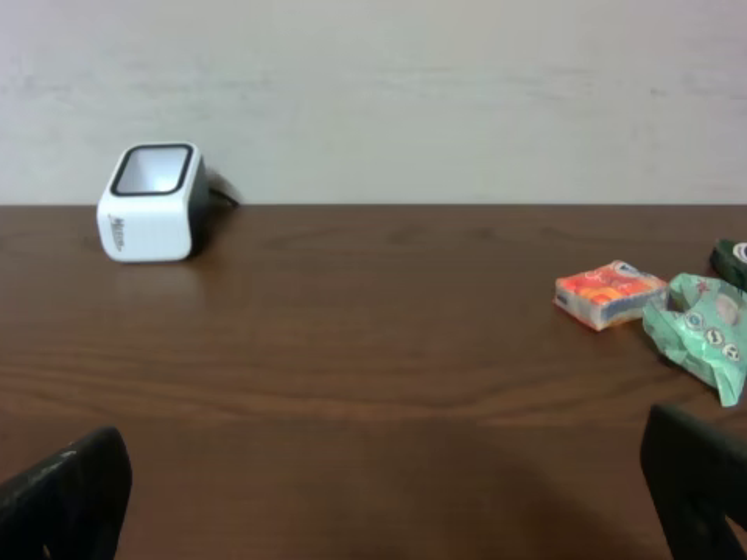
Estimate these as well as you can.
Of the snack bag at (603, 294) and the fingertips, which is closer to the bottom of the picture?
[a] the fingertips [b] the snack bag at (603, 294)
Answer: a
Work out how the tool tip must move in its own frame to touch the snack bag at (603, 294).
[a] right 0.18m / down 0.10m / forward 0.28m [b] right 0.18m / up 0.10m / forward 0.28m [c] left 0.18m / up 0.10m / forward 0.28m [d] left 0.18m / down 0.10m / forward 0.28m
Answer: a
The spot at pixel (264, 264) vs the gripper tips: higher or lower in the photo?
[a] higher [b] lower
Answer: a
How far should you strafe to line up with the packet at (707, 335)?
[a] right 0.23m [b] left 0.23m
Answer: a
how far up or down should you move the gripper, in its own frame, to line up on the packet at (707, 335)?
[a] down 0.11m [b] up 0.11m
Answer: a
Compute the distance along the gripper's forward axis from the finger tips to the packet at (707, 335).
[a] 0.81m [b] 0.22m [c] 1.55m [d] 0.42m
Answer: b
